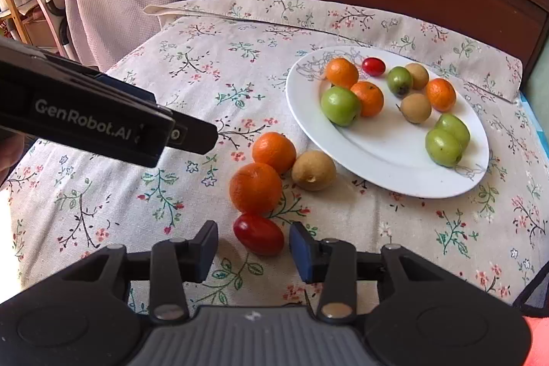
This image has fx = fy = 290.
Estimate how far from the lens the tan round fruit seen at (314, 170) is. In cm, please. 17.5
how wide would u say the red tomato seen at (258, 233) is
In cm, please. 2.1
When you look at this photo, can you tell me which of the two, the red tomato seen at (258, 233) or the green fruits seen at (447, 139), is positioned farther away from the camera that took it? green fruits
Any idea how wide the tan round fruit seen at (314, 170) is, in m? 0.028
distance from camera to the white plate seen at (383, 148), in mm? 208
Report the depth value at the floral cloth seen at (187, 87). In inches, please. 10.7
